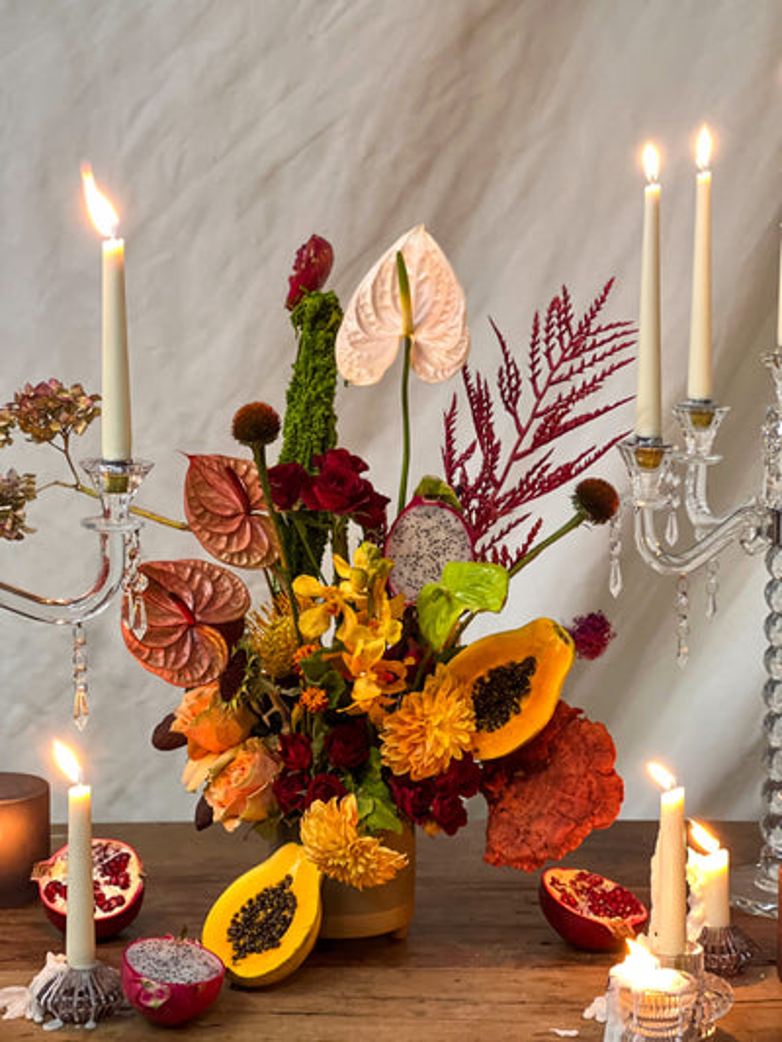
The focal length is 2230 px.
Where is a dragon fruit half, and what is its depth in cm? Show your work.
Location: (425, 544)
Edges: (395, 593), (450, 507)
Apparent size = sqrt((450 - 395)^2 + (593 - 507)^2) = 102 px
Real size: about 8.4 cm
Distance from the camera = focal length * real size / apparent size = 2230 * 8.4 / 102 = 183.6 cm
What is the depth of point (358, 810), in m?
1.825
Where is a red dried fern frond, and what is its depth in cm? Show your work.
Location: (532, 421)
Edges: (477, 554), (610, 280)
Apparent size = sqrt((610 - 477)^2 + (554 - 280)^2) = 305 px
Real size: about 26.8 cm
Distance from the camera = focal length * real size / apparent size = 2230 * 26.8 / 305 = 195.9 cm
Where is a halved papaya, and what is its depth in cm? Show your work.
Location: (515, 683)
Edges: (477, 757), (546, 618)
Apparent size = sqrt((546 - 477)^2 + (757 - 618)^2) = 155 px
Real size: about 12.9 cm
Distance from the camera = focal length * real size / apparent size = 2230 * 12.9 / 155 = 185.6 cm
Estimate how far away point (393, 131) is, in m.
2.587
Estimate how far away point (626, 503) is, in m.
1.831
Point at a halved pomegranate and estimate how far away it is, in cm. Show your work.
Location: (104, 884)
Edges: (38, 884), (143, 886)
Apparent size = sqrt((143 - 38)^2 + (886 - 884)^2) = 105 px
Real size: about 9.1 cm
Distance from the camera = focal length * real size / apparent size = 2230 * 9.1 / 105 = 193.3 cm
